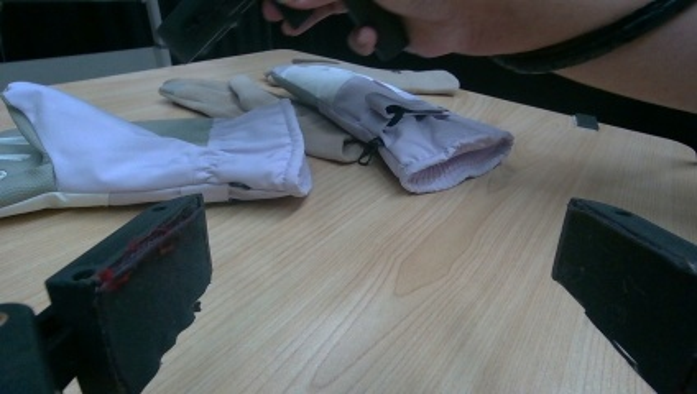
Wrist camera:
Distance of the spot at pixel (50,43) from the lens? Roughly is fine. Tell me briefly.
The distance between the lens and the spot at pixel (50,43) is 124 cm.
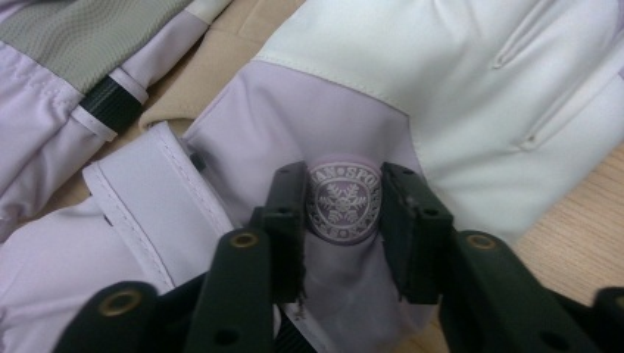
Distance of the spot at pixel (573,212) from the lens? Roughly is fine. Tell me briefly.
The distance between the lens and the spot at pixel (573,212) is 11 cm.
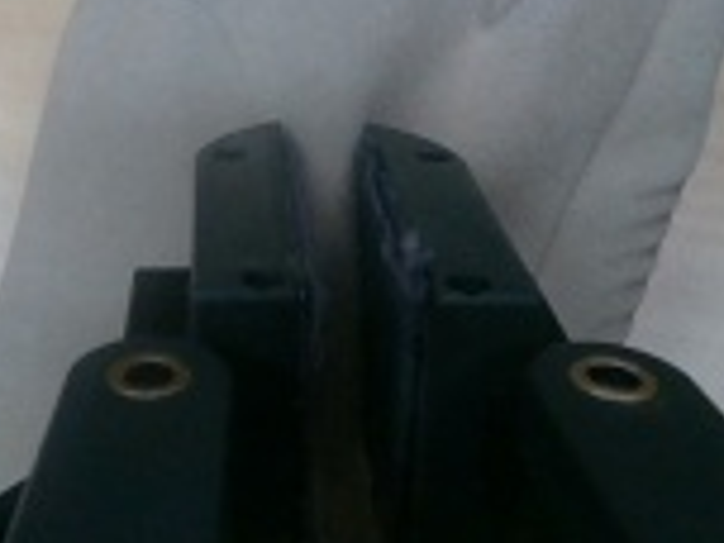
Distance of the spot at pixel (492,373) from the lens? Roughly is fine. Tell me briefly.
The distance between the lens and the spot at pixel (492,373) is 8 cm.
